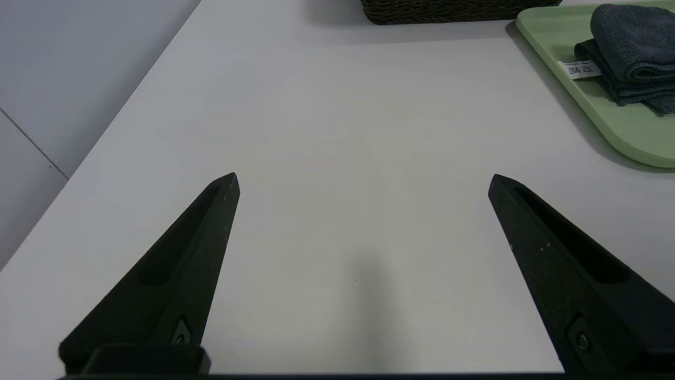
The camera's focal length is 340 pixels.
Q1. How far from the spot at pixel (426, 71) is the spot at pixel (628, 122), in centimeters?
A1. They're about 17.8 centimetres apart.

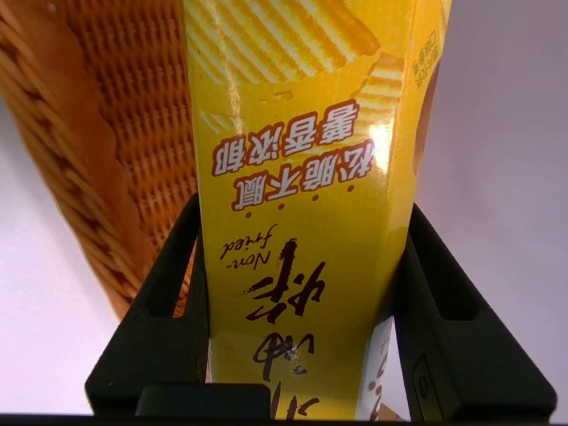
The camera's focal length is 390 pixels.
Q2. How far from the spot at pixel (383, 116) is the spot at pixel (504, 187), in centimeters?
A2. They're about 23.0 centimetres apart.

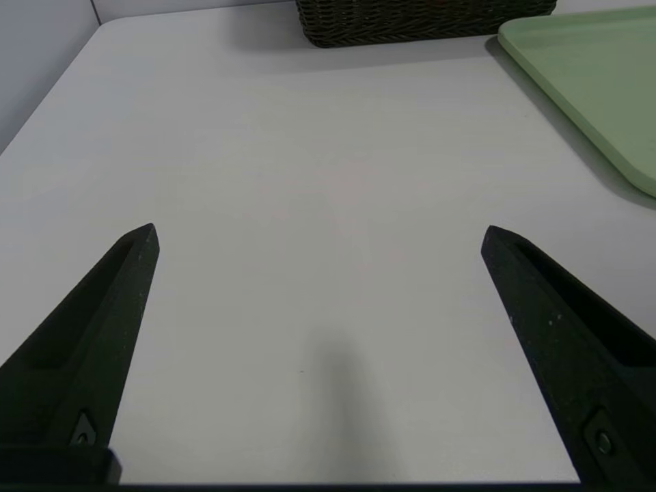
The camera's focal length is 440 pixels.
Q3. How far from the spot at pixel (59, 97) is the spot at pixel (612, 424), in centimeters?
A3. They're about 47.3 centimetres apart.

